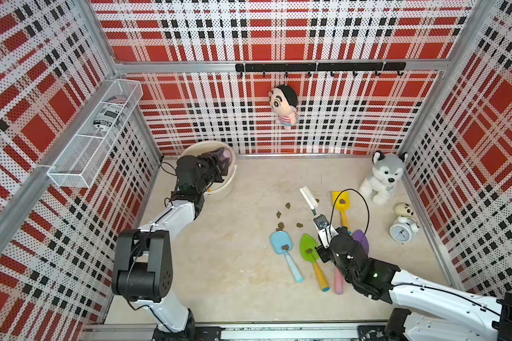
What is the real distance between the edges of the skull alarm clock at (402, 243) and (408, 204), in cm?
16.2
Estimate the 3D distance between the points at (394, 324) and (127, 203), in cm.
100.1
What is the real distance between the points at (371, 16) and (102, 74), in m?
0.911
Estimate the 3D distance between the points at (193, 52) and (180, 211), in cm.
59.0
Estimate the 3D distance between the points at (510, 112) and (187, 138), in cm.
116.7
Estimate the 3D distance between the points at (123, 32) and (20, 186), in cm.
56.7
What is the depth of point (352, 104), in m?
1.076
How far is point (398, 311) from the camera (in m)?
0.683
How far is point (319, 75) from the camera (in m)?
0.969
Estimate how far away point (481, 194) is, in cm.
81.1
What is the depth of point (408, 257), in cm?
90.9
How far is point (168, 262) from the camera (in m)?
0.501
